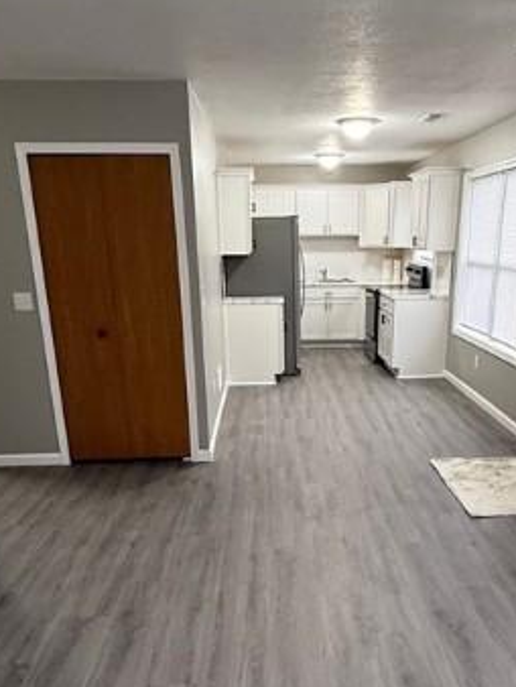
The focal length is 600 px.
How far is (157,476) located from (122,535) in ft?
2.92

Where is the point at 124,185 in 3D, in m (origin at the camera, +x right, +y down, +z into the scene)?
(-0.83, -0.92, 4.18)

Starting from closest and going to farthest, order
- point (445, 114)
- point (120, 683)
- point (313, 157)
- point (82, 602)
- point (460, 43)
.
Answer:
point (120, 683) → point (82, 602) → point (460, 43) → point (445, 114) → point (313, 157)

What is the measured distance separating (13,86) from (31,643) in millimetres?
3306

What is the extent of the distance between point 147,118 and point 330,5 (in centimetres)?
164

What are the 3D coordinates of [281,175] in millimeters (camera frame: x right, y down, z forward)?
(368, -2107, 8792)

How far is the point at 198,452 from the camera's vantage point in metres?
4.38

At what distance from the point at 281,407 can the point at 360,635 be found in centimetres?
354

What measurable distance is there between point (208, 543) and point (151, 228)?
2143 millimetres

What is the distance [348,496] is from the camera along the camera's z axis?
11.9ft

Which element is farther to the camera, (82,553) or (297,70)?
(297,70)

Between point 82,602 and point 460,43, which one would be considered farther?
point 460,43

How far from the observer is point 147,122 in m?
4.17

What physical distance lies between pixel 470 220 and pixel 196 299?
11.1 feet

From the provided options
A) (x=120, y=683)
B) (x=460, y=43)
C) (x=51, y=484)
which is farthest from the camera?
(x=51, y=484)

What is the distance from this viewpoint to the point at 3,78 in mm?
4085

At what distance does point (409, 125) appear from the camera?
227 inches

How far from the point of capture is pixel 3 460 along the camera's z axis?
4.38m

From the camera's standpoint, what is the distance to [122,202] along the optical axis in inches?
165

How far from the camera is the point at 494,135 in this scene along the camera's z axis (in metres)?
5.65

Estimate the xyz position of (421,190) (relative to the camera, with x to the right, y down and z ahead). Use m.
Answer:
(1.80, -1.53, 6.83)

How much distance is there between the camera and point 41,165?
13.7 ft

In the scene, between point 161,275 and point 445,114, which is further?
point 445,114
